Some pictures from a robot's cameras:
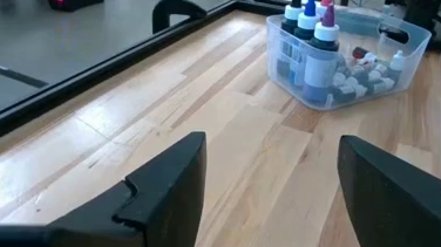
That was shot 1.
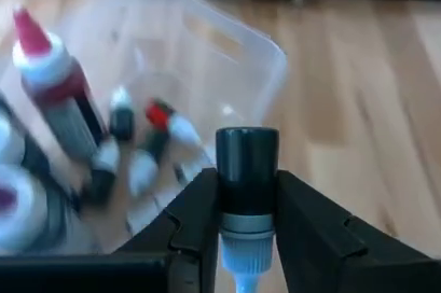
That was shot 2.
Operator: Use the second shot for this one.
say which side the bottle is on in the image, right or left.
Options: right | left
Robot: left
